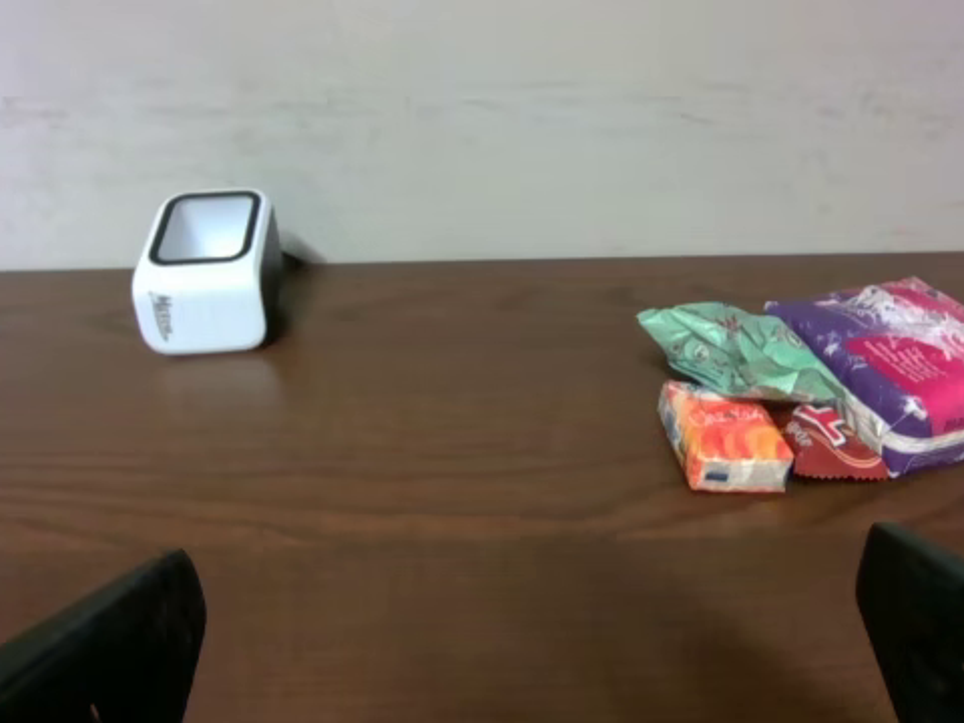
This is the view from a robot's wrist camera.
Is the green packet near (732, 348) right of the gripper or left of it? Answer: Right.
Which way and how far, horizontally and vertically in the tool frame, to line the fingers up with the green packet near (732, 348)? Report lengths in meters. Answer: Right: 0.124 meters / down: 0.080 meters.
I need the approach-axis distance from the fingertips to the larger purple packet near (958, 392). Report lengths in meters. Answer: 0.225 meters.
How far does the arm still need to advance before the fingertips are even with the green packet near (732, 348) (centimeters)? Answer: 27.4 centimeters.
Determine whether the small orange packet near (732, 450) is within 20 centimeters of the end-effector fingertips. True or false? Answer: False.
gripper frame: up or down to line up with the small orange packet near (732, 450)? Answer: Down.
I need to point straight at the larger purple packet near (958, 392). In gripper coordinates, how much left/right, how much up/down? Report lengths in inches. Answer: Right: 8.9 inches / down: 3.2 inches.
